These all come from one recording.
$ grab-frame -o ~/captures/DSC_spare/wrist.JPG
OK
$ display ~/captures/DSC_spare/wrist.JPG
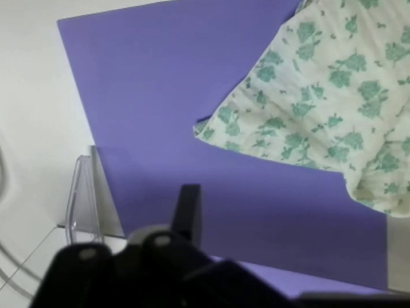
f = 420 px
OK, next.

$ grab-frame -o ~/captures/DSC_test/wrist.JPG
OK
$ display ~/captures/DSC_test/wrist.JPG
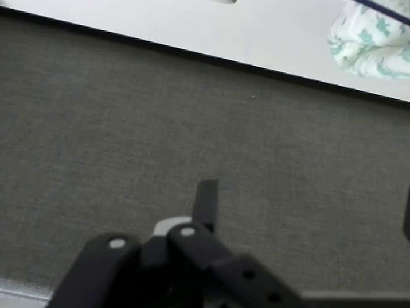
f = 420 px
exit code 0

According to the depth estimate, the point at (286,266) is 19 inches from the camera.
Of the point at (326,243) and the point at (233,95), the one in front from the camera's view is the point at (326,243).
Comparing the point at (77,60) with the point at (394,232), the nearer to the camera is the point at (394,232).
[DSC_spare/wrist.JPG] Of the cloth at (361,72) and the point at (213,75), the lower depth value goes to the cloth at (361,72).
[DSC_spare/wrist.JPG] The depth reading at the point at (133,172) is 16 inches.
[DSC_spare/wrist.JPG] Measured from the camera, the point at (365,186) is 12 inches away.
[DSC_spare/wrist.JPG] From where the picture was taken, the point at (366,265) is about 15 inches away.
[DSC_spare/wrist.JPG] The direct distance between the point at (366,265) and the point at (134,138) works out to 10 inches.
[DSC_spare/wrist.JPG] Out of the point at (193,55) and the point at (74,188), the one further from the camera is the point at (74,188).
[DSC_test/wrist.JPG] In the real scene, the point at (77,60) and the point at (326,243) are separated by 18 inches, point to point.
